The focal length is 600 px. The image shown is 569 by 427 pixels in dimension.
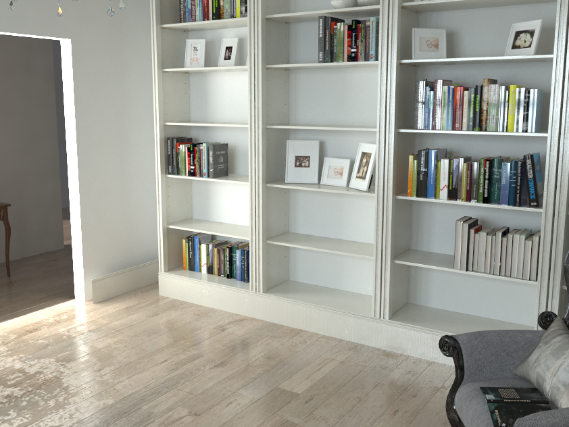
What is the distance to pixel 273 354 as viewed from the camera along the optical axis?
3753mm

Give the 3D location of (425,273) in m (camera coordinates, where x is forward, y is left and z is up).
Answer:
(4.00, -0.94, -0.40)

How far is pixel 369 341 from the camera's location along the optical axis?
387 cm

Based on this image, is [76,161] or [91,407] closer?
[91,407]

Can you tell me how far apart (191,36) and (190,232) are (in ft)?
5.27

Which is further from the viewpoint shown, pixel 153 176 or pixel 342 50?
pixel 153 176

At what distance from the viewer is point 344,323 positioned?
3.95 metres

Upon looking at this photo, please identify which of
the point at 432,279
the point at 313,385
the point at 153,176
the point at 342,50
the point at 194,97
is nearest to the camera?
the point at 313,385

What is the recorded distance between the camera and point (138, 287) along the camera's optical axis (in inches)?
199

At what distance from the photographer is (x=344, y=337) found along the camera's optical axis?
397 centimetres

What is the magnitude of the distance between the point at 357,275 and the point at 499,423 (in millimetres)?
2172

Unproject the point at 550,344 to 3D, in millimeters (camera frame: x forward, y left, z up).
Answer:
(2342, -1038, -513)

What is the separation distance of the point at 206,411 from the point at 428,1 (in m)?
2.54

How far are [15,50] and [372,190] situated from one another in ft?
12.9

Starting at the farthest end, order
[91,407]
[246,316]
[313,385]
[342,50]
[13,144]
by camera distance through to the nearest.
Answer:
[13,144] → [246,316] → [342,50] → [313,385] → [91,407]

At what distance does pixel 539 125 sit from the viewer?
131 inches

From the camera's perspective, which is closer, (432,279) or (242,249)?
(432,279)

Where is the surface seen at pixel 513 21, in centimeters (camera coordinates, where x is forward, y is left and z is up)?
(346, -133, 112)

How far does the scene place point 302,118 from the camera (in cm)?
435

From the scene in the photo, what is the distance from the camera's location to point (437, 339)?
3.61m

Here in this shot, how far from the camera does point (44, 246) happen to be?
624 cm

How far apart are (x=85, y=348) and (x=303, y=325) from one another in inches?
56.3

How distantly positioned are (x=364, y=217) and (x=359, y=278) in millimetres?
441
